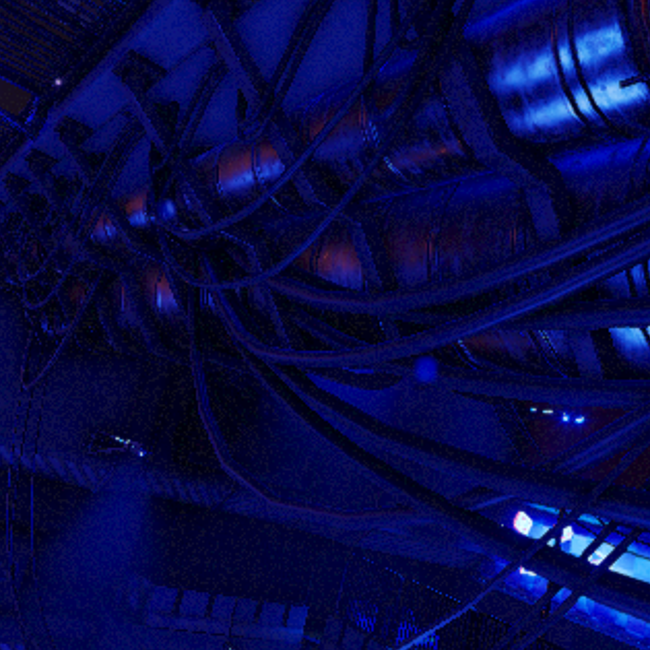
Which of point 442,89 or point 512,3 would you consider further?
point 442,89

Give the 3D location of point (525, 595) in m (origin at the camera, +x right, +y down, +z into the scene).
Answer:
(6.40, 8.69, 22.71)

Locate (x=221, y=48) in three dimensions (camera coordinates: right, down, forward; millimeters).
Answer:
(-678, -1802, 4130)

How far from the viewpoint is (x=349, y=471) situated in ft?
70.6

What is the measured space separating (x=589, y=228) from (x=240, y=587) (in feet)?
58.2

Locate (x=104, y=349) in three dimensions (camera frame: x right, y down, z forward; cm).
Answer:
(-412, 43, 1203)

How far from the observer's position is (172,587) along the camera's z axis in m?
17.6

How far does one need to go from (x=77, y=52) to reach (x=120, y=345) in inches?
197

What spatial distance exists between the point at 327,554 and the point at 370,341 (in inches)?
752

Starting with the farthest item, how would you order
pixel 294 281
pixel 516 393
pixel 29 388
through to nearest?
pixel 29 388 → pixel 294 281 → pixel 516 393

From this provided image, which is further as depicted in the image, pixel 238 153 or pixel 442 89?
pixel 238 153

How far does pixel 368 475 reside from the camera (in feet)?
14.1

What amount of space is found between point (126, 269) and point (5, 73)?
9.49 ft

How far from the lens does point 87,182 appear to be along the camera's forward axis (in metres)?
6.98

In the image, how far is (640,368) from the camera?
387 cm

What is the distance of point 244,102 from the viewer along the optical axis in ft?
14.8

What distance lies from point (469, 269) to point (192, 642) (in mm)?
16452

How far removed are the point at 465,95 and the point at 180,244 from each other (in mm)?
4168

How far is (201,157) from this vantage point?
19.8ft

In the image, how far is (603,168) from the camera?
12.4ft

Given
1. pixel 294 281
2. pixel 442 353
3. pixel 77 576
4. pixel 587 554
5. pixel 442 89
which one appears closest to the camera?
pixel 587 554

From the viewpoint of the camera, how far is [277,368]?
518 cm

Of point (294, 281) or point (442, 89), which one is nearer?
point (442, 89)
